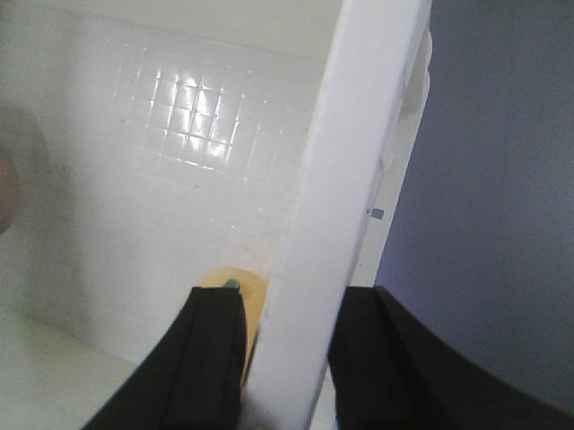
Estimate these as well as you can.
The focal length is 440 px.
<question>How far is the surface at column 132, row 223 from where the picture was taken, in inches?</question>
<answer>14.1</answer>
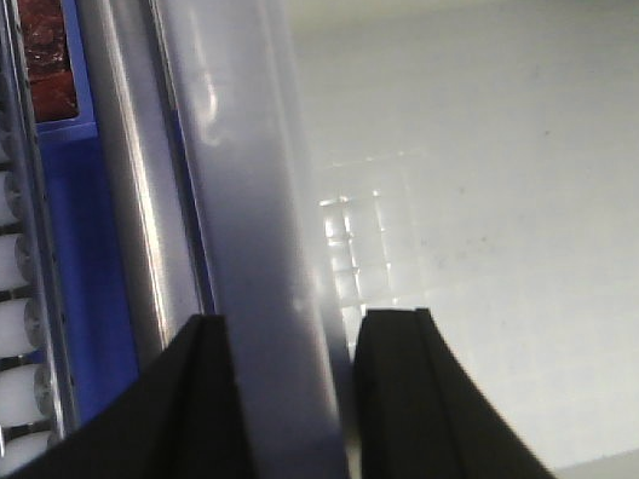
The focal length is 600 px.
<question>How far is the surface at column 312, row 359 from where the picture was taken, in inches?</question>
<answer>3.4</answer>
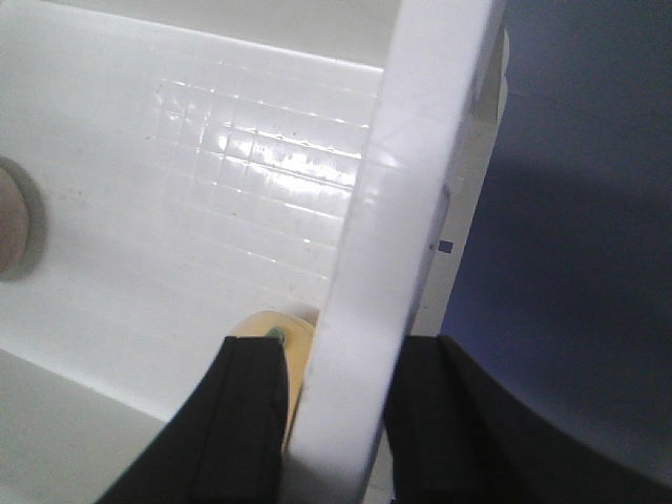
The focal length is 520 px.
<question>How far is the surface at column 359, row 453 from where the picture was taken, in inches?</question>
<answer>3.5</answer>
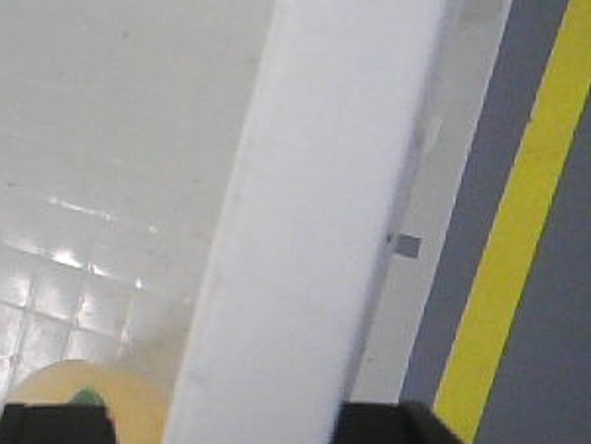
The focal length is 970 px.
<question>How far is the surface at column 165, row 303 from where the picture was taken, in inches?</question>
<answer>13.1</answer>
